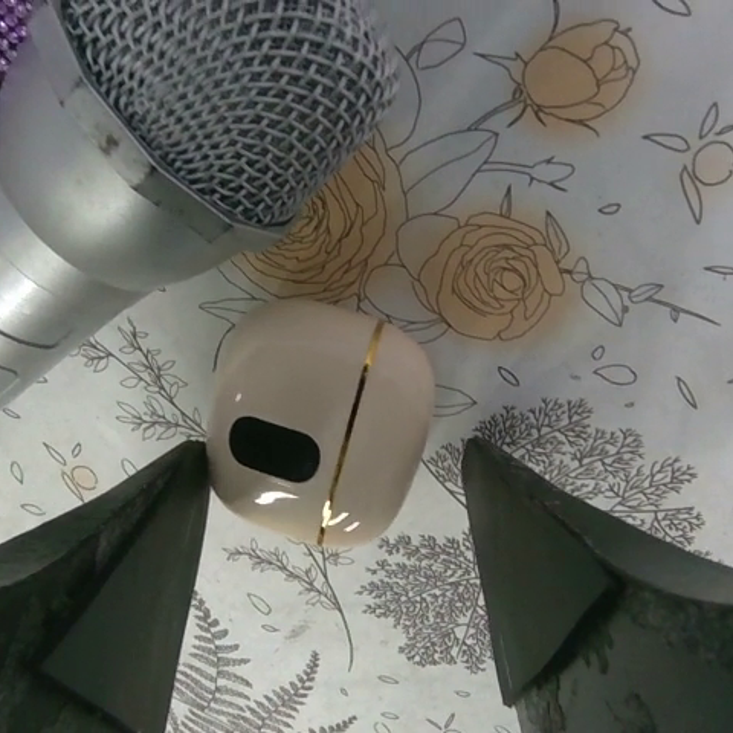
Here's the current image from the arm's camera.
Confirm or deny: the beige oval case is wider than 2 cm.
Yes.
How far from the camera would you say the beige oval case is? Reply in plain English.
About 12 cm.
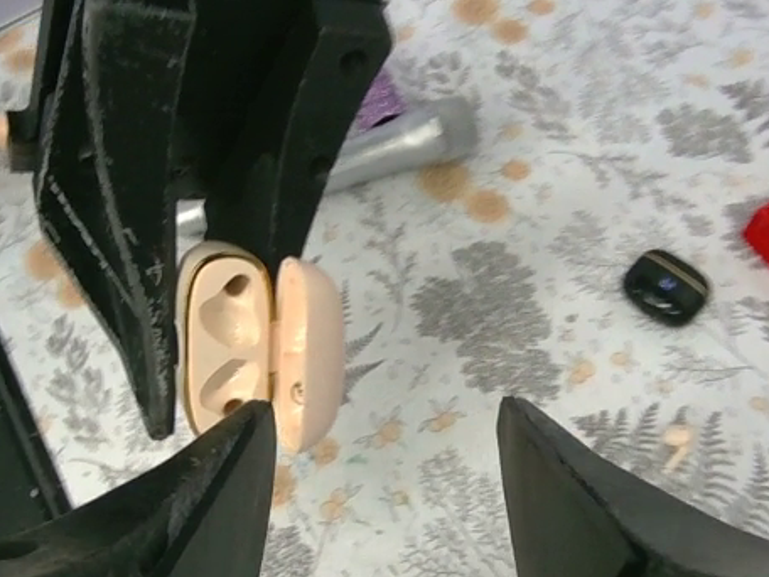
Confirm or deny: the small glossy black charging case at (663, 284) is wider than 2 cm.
Yes.
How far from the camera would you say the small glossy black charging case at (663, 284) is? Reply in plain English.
About 47 cm.
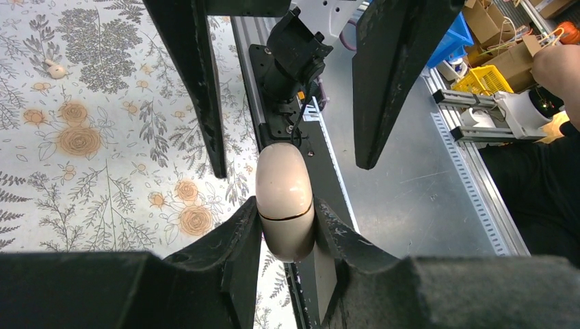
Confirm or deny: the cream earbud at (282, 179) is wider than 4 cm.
No.
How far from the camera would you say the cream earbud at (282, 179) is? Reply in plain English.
About 11 cm.
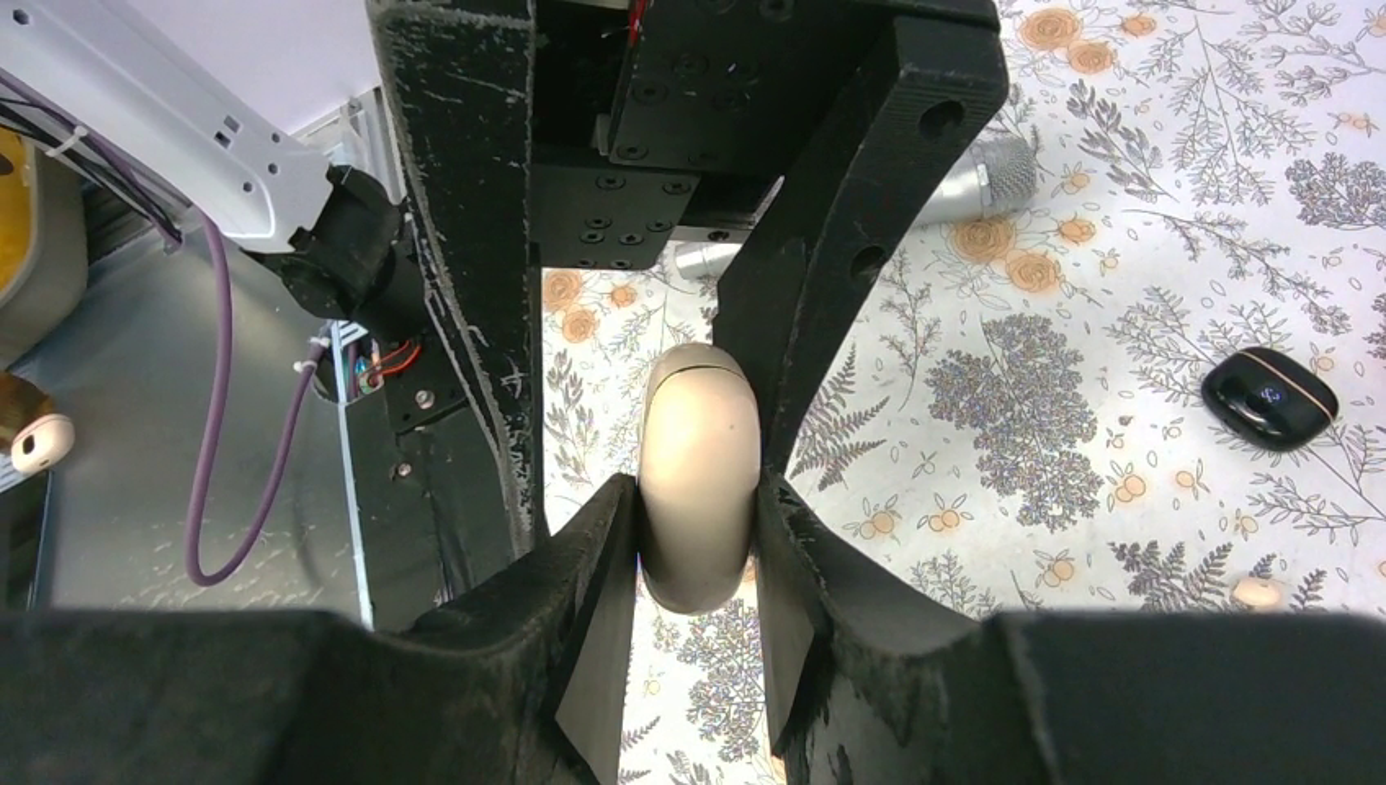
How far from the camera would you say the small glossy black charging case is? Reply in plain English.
About 35 cm.
